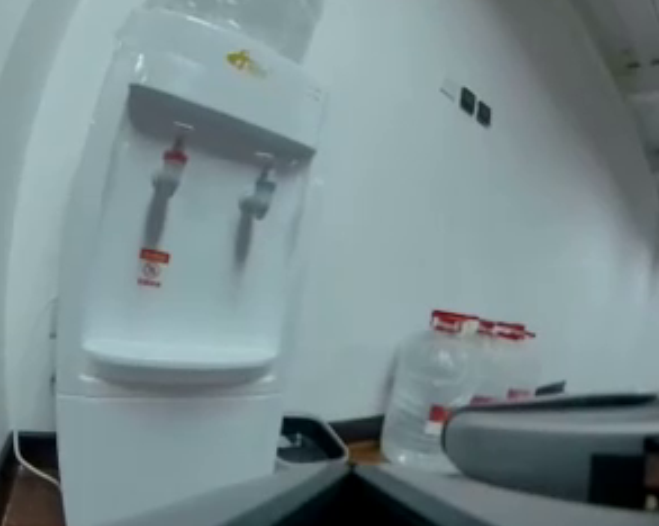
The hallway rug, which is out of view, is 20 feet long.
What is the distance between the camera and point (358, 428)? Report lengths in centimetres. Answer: Approx. 100.1 cm.
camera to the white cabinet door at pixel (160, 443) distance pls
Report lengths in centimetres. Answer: Approx. 34.3 cm.
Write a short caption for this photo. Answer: White water dispenser beside large clear bottles
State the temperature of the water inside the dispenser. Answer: The photo can't show the water's temperature, so I can't tell.
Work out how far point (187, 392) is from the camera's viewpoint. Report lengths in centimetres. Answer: Approx. 35.9 cm.
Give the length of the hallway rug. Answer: The hallway rug is 20 feet long.
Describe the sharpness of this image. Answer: Soft and slightly blurry.
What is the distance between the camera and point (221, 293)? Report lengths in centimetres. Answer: Approx. 41.0 cm.
